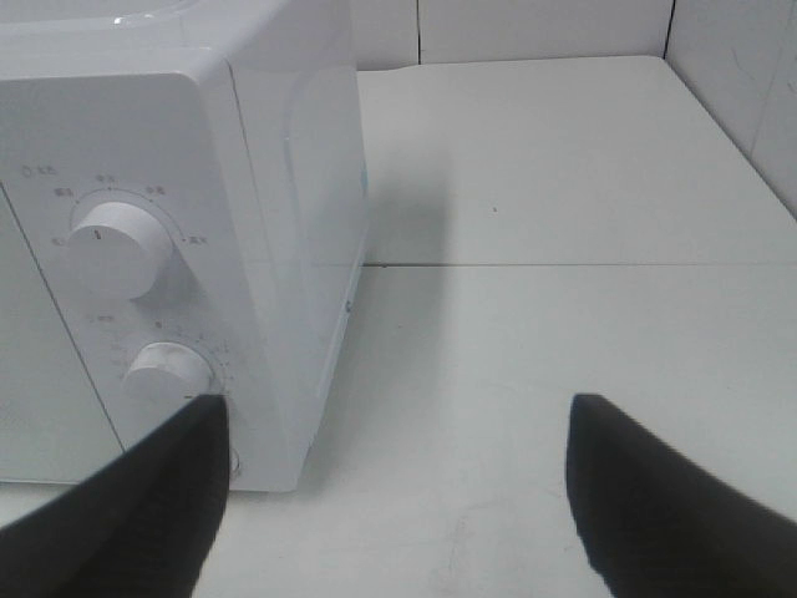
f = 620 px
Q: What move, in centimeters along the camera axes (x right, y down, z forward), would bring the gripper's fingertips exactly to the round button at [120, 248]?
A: [-10.9, -4.1, 12.4]
